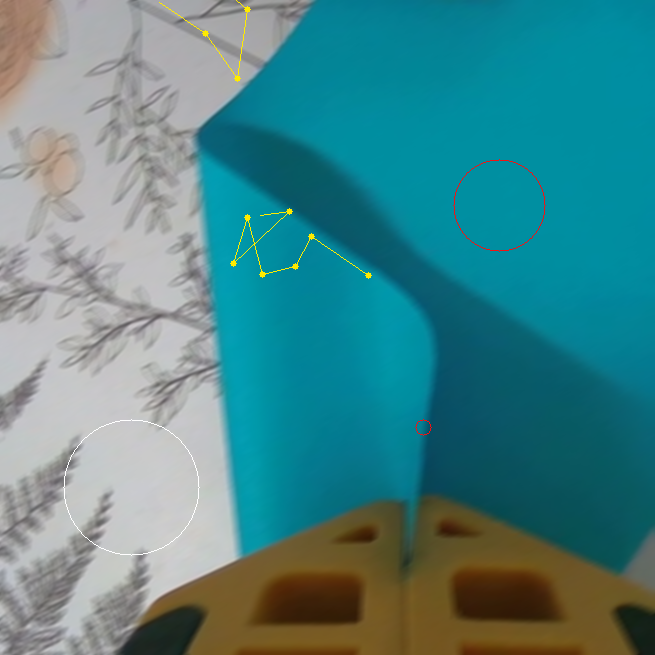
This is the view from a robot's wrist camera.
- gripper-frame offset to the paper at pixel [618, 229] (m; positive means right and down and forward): 0.03, -0.04, 0.02
